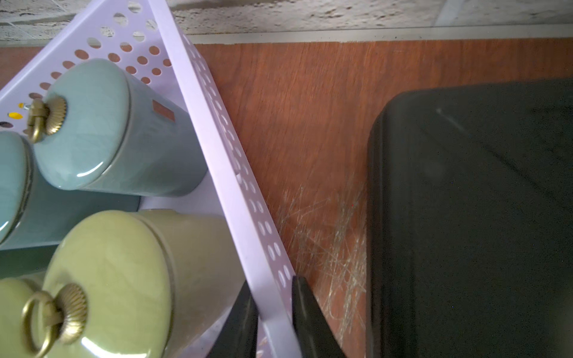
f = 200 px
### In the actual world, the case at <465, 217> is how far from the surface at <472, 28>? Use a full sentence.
The case at <465, 217> and the surface at <472, 28> are 15.1 cm apart.

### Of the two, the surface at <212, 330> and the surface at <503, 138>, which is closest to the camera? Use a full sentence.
In the comparison between the surface at <212, 330> and the surface at <503, 138>, the closer to the camera is the surface at <503, 138>.

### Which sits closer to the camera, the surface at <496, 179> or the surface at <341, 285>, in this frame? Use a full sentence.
Of the surface at <496, 179> and the surface at <341, 285>, the shallower in depth is the surface at <496, 179>.

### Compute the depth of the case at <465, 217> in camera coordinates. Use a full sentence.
Measured from the camera, the case at <465, 217> is 7.7 cm away.

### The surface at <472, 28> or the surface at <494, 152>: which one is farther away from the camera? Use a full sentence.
For the surface at <472, 28> versus the surface at <494, 152>, the deeper object is the surface at <472, 28>.

